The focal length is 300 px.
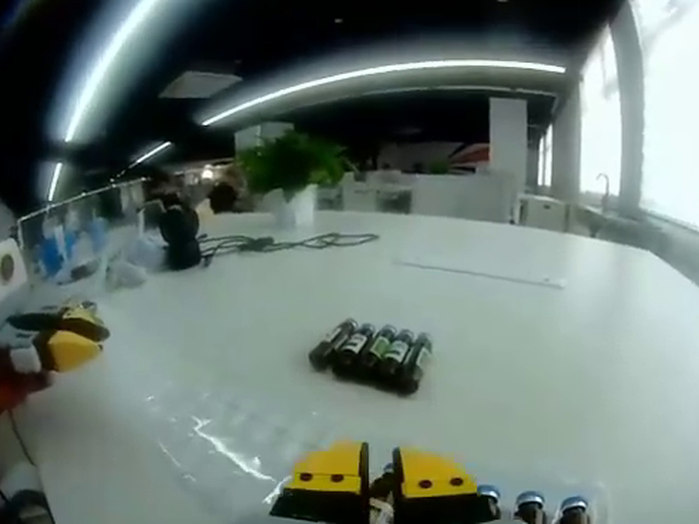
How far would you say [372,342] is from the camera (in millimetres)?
259

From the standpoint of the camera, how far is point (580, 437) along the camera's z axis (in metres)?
0.14

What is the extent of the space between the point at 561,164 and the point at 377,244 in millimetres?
4967

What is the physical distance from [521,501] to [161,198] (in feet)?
10.75

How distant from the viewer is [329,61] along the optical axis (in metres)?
3.61

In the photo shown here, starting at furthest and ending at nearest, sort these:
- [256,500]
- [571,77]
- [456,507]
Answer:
[571,77], [256,500], [456,507]

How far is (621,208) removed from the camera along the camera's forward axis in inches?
66.42

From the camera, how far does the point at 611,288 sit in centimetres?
38.0

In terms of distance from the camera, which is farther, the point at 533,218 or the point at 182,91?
the point at 182,91

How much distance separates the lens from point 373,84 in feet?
14.62

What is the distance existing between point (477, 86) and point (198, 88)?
4311 millimetres

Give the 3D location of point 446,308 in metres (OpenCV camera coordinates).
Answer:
(0.118, 0.056, 0.351)

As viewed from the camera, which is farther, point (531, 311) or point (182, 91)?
point (182, 91)

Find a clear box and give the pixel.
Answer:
(545, 510)

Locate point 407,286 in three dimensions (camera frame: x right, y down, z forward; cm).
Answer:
(8.4, 3.6, 42.5)

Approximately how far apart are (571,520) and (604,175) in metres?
2.94

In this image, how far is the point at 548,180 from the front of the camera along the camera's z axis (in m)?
4.38

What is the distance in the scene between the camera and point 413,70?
12.689 feet
